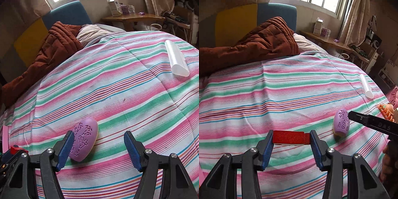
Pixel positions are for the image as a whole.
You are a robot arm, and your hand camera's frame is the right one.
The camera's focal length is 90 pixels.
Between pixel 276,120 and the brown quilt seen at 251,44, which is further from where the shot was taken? the brown quilt seen at 251,44
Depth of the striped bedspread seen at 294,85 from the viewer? 26.4 cm
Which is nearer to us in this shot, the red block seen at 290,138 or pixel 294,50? the red block seen at 290,138
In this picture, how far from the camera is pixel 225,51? 21.8 cm
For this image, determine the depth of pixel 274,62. 30.8 cm
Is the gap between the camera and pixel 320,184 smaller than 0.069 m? no
